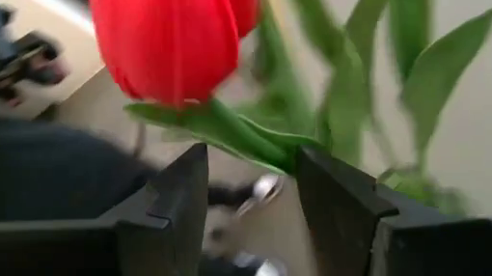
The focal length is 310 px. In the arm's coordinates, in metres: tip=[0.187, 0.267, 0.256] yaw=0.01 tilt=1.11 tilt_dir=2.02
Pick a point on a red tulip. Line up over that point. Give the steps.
Red tulip: at (167, 11)
Where the gripper would land: (435, 249)
Error right in the picture ≈ 0.010 m (as if seen from straight overhead; perspective puts the point's pixel left of the landing spot)
Error up in the picture ≈ 0.020 m
Picture right, in the arm's axes = (cos(yaw), sin(yaw)) = (cos(0.01), sin(0.01)) = (1.000, 0.010)
Picture up, in the arm's axes = (-sin(yaw), cos(yaw)) = (-0.010, 1.000)
Move = error right × picture right + error up × picture up = 0.010 × (1.000, 0.010) + 0.020 × (-0.010, 1.000) = (0.010, 0.020) m
Goal = tip + move = (0.187, 0.267) + (0.010, 0.020) = (0.197, 0.287) m
Distance to move = √(0.010² + 0.020²) = 0.022 m
Lined up before moving (within 0.02 m)? 0.022 ≥ 0.02, so no
